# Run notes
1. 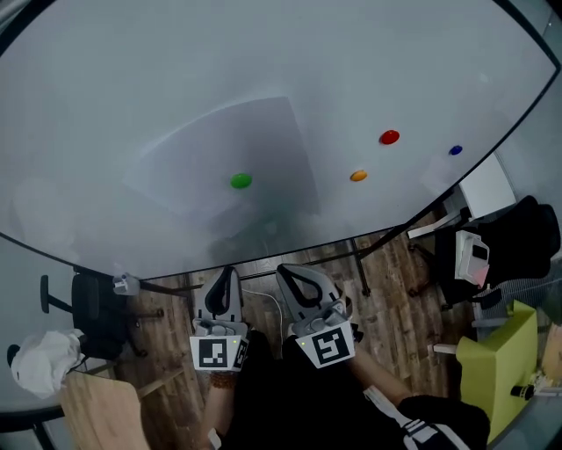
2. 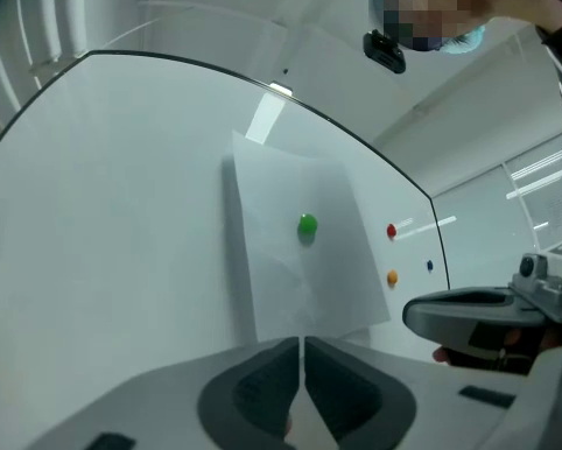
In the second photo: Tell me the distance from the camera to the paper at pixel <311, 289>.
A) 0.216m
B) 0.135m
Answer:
A) 0.216m
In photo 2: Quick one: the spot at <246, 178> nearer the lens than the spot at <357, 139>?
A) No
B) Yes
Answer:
B) Yes
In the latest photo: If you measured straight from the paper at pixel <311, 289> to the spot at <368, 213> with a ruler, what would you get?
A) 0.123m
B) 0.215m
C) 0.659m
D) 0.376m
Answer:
B) 0.215m
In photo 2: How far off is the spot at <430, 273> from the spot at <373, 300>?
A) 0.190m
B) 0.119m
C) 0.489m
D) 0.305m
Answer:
D) 0.305m
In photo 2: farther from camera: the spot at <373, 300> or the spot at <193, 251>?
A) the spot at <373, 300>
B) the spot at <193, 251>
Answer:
A) the spot at <373, 300>
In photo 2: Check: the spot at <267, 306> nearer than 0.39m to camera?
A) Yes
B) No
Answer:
A) Yes
